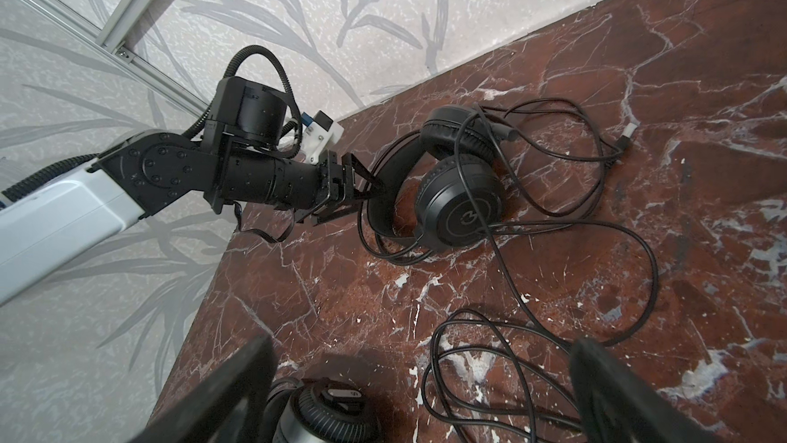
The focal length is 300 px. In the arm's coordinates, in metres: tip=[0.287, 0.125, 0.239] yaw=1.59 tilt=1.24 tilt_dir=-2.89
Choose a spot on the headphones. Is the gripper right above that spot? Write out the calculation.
Headphones: pixel (448, 221)
Spot straight below the gripper: (574, 408)
Offset right in the picture ≈ -0.058 m
Offset up in the picture ≈ 0.143 m
Picture right, in the arm's axes = (cos(yaw), sin(yaw)) = (cos(1.59), sin(1.59)) = (-0.019, 1.000)
Picture up, in the arm's axes = (-sin(yaw), cos(yaw)) = (-1.000, -0.019)
Move = offset right · picture right + offset up · picture up = -0.058 · (-0.019, 1.000) + 0.143 · (-1.000, -0.019) = (-0.142, -0.061) m
Target = tip + move = (0.287, 0.125) + (-0.142, -0.061) = (0.145, 0.064) m
Length of the move = √((-0.142)² + (-0.061)²) = 0.155 m
Lined up (within 0.02 m)? 0.155 ≥ 0.02, so no
